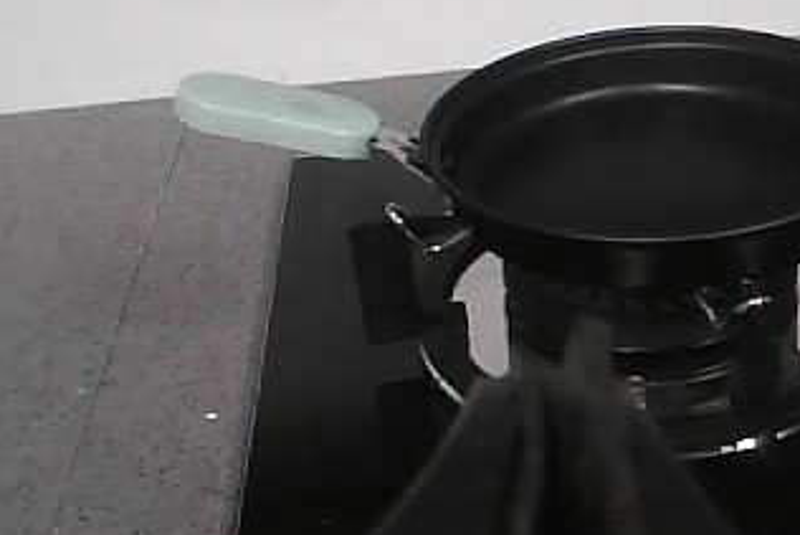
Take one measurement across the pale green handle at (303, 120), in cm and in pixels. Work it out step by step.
Physical size ≈ 6.1 cm
Edge pixels: (178, 95), (372, 134)
Size in pixels = √((372 - 178)² + (134 - 95)²) = 198 px
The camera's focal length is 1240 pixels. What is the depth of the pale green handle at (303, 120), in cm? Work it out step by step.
Depth = focal length · physical size / size in pixels = 1240 · 6.1 / 198 = 38.2 cm
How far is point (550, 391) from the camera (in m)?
0.119
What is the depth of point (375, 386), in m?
0.446
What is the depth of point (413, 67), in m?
0.708
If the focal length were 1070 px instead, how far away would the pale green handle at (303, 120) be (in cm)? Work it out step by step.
Depth = focal length · physical size / size in pixels = 1070 · 6.1 / 198 = 33.0 cm
